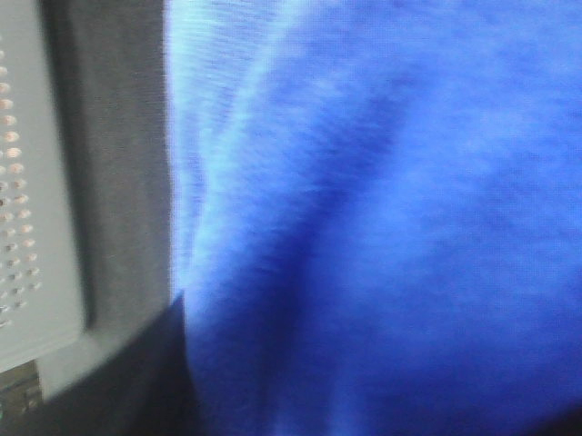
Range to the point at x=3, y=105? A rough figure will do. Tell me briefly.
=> Its depth is about 270 mm.
